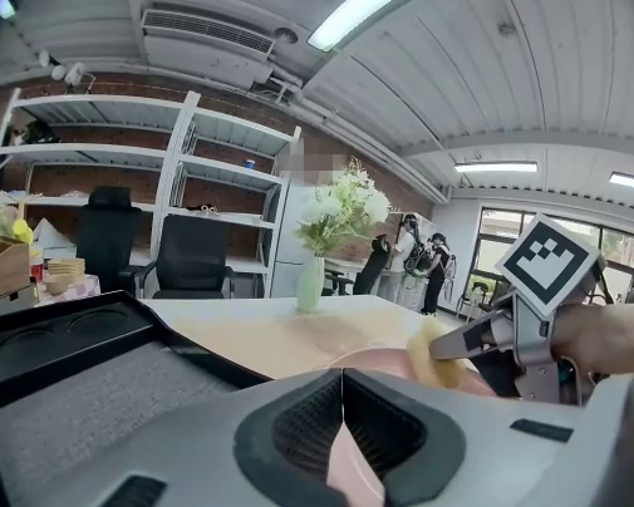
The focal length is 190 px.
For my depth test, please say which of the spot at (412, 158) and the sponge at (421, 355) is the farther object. the spot at (412, 158)
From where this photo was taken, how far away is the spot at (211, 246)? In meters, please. 1.317 m
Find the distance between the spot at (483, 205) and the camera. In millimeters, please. 3177 mm
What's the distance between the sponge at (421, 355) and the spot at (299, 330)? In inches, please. 7.9 in
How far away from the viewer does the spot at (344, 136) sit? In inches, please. 97.0 in
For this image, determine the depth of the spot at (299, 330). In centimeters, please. 31.5 cm
